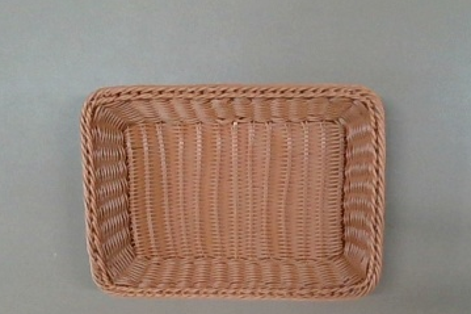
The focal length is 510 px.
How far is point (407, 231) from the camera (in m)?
0.647
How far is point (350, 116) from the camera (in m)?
0.599
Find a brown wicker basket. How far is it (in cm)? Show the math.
Location: (232, 291)
Edges: (84, 192), (385, 192)
Apparent span = 385 - 84 = 301 px
True span ≈ 34.7 cm
Distance from the camera = focal length · true span / apparent span = 510 · 34.7 / 301 = 58.8 cm
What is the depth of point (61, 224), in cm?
66.0
